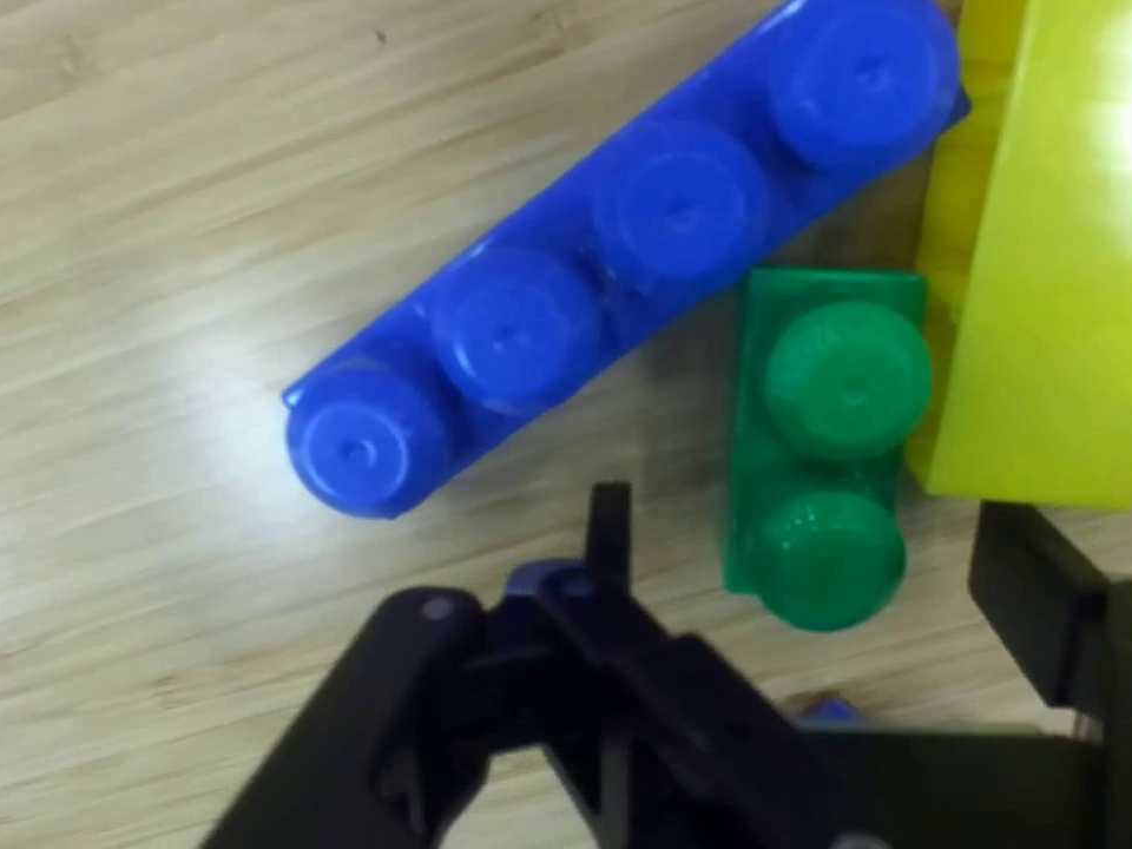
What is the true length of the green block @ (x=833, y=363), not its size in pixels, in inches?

2.4 inches

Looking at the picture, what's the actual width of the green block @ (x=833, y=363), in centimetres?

3.0 centimetres

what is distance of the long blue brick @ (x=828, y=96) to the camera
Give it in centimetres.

11.9 centimetres

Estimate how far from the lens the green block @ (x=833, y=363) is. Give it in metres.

0.134 metres

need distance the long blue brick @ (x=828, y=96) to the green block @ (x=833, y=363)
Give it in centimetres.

3.9 centimetres

